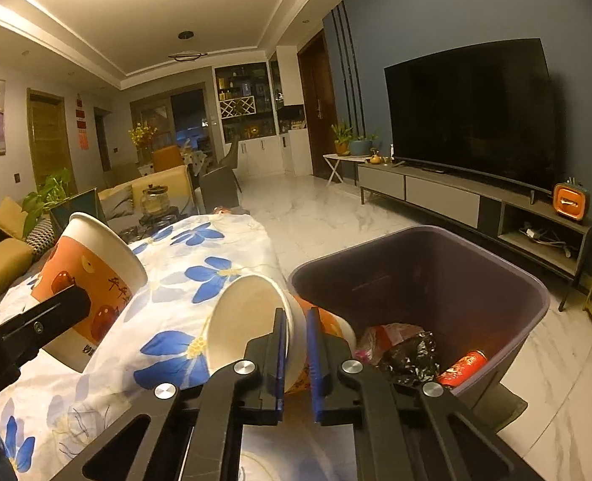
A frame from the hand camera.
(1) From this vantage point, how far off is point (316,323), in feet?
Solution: 0.3 feet.
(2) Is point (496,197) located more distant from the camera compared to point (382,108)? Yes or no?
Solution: No.
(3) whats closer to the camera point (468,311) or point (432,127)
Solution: Point (468,311).
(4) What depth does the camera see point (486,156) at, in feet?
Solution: 4.0 feet.
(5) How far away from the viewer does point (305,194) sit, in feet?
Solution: 10.3 feet.
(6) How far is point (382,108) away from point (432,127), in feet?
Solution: 2.8 feet.
